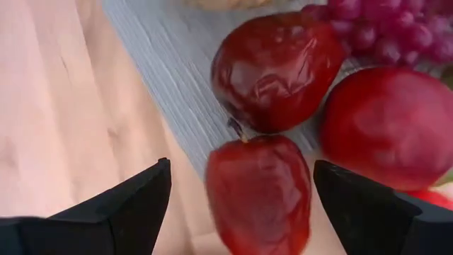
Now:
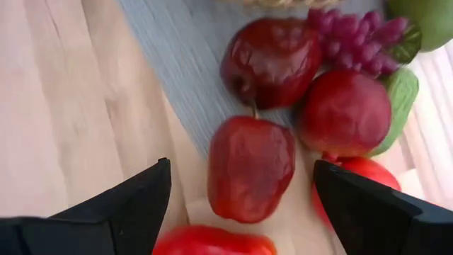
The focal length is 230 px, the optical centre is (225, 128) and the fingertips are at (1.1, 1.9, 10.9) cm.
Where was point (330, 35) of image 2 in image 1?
[359, 20]
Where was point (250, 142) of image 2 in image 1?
[237, 171]
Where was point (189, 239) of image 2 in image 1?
out of view
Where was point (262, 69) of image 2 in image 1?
[249, 85]
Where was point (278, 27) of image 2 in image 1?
[270, 27]
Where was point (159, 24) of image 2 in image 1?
[156, 46]
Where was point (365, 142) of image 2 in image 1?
[414, 174]
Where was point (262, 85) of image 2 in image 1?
[251, 105]
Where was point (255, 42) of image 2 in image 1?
[238, 53]
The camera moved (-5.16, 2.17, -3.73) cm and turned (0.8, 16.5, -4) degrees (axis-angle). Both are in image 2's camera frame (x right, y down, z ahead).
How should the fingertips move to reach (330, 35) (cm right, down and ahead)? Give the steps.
Match in image 1: (359, 20)
Lens distortion: small
With the camera's turn undone = (359, 20) rotated by (-0.8, -16.5, 4) degrees = (287, 42)
Shift in x = 287 - 330 = -43 px
Pixels from centre = 287 - 225 = 62 px
Depth = (focal length × move right - pixels from centre × move ahead) / shift = (230 × (-5.16) - 62 × (-3.73)) / (-43) = (-1186.8 - (-231.26)) / (-43) = -955.54 / (-43) = 22.2 cm
Right of the camera = (x - centre x) × depth / focal length = (330 - 225) × 22.2 / 230 = 10.1 cm
Down from the camera = (y - centre y) × depth / focal length = (35 - 128) × 22.2 / 230 = -9.0 cm
Offset = (right, down, depth) - fingertips = (10.1, -9.0, 22.2) - (1.1, 1.9, 10.9) = (9.0, -10.9, 11.3) cm
Is that point where the fingertips would close? no
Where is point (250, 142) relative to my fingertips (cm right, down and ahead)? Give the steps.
Match in image 1: (237, 171)
Lens distortion: small
With the camera's turn undone = (237, 171) rotated by (-0.8, -16.5, 4) degrees = (166, 174)
Shift in x = 166 - 250 = -84 px
Pixels from centre = 166 - 225 = -59 px
Depth = (focal length × move right - pixels from centre × move ahead) / shift = (230 × (-5.16) - (-59) × (-3.73)) / (-84) = (-1186.8 - 220.07) / (-84) = -1406.87 / (-84) = 16.7 cm
Right of the camera = (x - centre x) × depth / focal length = (250 - 225) × 16.7 / 230 = 1.8 cm
Down from the camera = (y - centre y) × depth / focal length = (142 - 128) × 16.7 / 230 = 1.0 cm
Offset = (right, down, depth) - fingertips = (1.8, 1.0, 16.7) - (1.1, 1.9, 10.9) = (0.7, -0.9, 5.8) cm
Is that point where the fingertips would close? no
